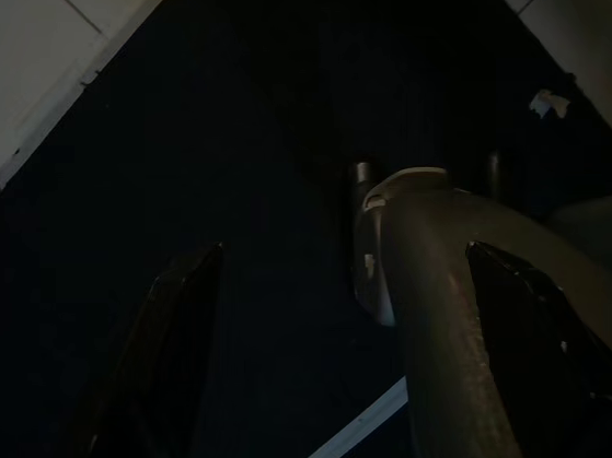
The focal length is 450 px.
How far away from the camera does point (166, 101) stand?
582 mm

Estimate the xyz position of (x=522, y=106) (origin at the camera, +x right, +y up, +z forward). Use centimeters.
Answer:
(28.9, 16.3, 56.7)

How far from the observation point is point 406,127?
57.7 cm

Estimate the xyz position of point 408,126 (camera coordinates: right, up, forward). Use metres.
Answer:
(0.138, 0.137, 0.577)

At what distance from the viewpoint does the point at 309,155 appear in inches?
23.27

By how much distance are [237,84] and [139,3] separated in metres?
0.16

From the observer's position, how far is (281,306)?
0.64 m

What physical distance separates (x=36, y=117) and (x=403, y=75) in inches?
19.37

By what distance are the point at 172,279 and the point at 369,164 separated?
0.52m

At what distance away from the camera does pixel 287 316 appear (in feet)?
2.10

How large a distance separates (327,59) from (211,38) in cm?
15.2

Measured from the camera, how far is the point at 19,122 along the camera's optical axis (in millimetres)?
595

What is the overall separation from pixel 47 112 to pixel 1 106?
0.199 feet

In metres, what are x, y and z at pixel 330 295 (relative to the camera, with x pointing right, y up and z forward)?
(0.035, -0.095, 0.633)

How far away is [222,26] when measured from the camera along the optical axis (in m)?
0.56

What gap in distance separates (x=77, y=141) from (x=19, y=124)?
0.261 feet

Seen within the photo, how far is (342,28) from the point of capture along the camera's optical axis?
551 millimetres

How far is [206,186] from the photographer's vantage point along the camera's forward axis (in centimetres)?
60.5
